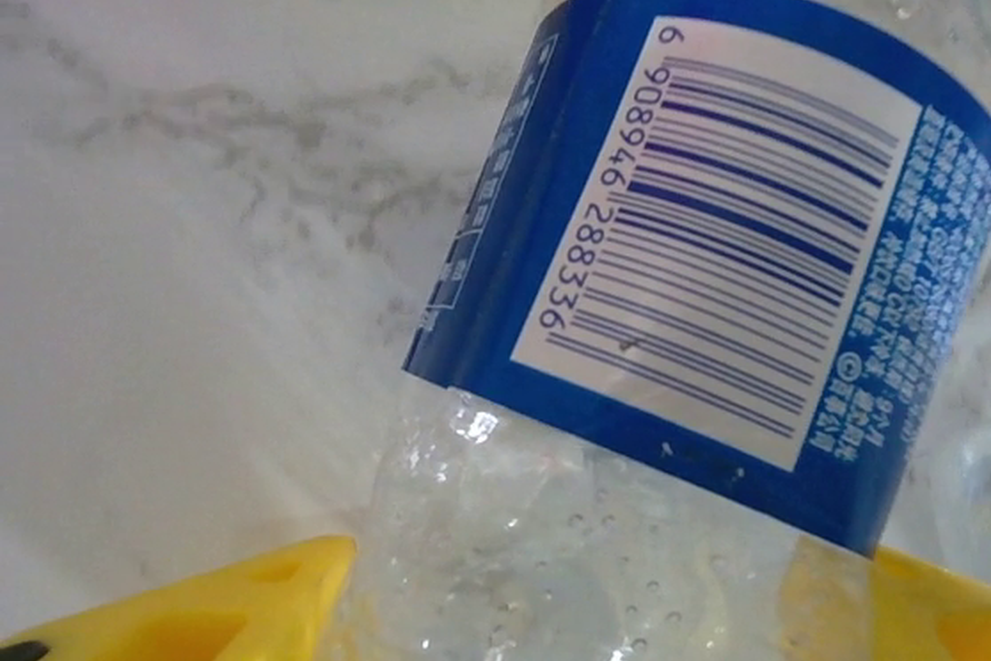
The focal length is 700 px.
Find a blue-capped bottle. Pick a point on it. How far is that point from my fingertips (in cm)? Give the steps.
Where the fingertips would meet: at (572, 576), depth ≈ 9.5 cm
Blue-capped bottle: at (764, 139), depth ≈ 6.1 cm
Forward = object depth - fingertip depth = 6.1 - 9.5 = -3.4 cm
Right of the fingertips ≈ 1.7 cm
Down from the fingertips ≈ -4.9 cm
Total distance = √(forward² + right² + down²) = √((-3.4)² + 1.7² + (-4.9)²) = 6.2 cm
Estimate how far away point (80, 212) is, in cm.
9.4
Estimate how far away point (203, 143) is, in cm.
9.9
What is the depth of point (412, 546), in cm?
6.7
